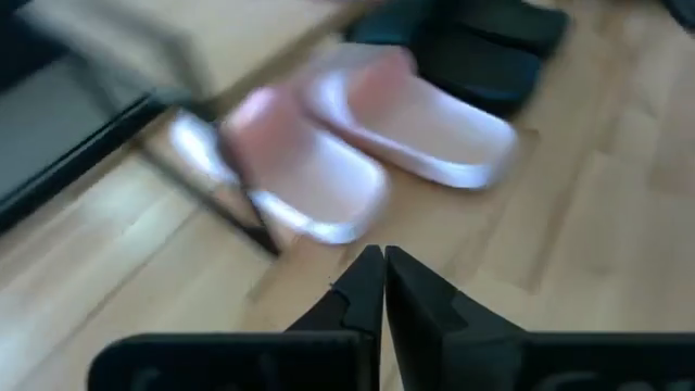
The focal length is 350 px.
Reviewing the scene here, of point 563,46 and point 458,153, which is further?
point 563,46

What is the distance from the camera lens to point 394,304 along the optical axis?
0.276 ft

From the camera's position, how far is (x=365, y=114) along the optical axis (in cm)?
32.8

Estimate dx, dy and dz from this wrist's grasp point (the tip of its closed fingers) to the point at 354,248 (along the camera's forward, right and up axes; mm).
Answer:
(174, -7, -20)

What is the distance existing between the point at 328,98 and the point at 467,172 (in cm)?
14.4

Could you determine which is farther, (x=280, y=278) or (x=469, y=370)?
(x=280, y=278)

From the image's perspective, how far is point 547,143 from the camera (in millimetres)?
329

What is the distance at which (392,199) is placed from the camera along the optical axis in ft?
1.009

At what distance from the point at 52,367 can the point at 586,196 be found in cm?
43.3

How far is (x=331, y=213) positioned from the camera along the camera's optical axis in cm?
27.0

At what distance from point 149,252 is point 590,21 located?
564mm

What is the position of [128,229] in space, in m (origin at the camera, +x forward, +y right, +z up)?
(0.312, -0.198, -0.027)

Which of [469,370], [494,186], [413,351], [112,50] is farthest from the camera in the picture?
[494,186]

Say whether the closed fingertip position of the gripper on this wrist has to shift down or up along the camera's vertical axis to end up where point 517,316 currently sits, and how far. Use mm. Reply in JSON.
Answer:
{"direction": "down", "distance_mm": 63}

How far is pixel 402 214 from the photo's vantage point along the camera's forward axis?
298mm

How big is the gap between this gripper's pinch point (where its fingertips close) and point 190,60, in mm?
156

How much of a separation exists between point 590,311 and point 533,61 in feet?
0.814

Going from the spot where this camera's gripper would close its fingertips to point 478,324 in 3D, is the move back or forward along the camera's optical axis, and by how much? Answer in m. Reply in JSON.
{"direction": "back", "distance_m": 0.050}

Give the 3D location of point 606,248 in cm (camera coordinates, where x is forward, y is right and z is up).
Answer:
(26.6, 19.6, -3.8)

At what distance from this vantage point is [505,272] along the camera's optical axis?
0.262 metres

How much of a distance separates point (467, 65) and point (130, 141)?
0.364 m

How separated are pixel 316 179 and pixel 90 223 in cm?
21.5

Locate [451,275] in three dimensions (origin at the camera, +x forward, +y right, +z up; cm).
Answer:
(26.4, 7.6, -5.7)

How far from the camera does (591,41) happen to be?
0.414 m

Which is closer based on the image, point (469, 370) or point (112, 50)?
point (469, 370)

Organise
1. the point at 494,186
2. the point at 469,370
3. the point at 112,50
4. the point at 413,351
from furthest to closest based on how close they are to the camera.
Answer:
the point at 494,186, the point at 112,50, the point at 413,351, the point at 469,370

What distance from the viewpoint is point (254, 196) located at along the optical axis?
0.295 m
